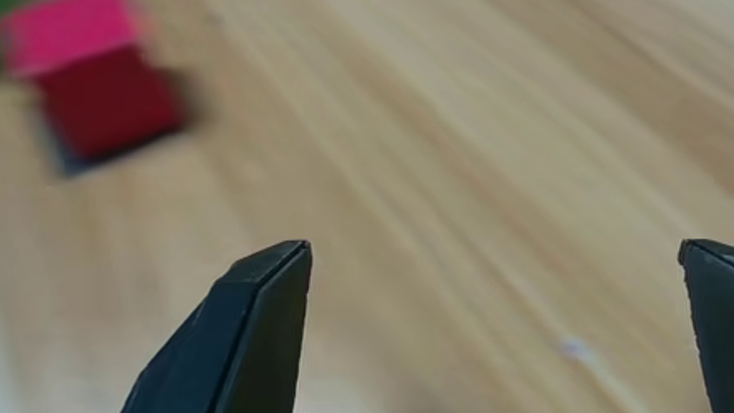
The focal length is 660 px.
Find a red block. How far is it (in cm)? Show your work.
Location: (73, 43)
Edges: (50, 1), (125, 149)
Apparent span = √((125 − 50)² + (149 − 1)²) = 166 px
Actual span ≈ 5.4 cm
Distance = focal length × actual span / apparent span = 660 × 5.4 / 166 = 21.5 cm
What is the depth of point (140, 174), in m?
0.221
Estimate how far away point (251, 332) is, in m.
0.090
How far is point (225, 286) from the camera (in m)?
0.098
